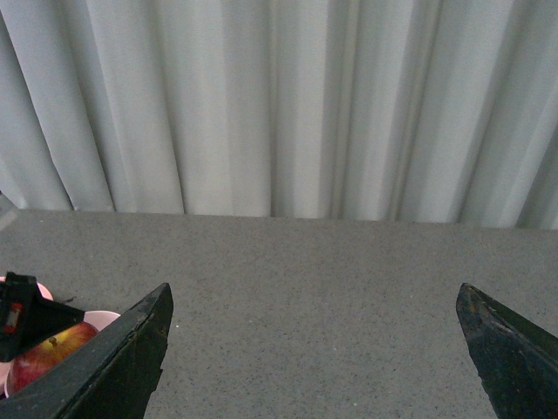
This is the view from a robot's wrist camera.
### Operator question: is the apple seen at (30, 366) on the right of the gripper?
nope

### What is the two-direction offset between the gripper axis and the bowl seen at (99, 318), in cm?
22.6 cm to the left, 24.9 cm down

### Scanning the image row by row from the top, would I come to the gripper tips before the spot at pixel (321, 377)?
yep

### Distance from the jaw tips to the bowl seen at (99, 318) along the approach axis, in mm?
222 mm

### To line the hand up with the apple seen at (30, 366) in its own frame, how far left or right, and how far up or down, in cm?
23.5 cm to the left, 20.7 cm down

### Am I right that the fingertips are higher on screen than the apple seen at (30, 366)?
yep

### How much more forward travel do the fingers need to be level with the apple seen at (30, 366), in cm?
12.5 cm

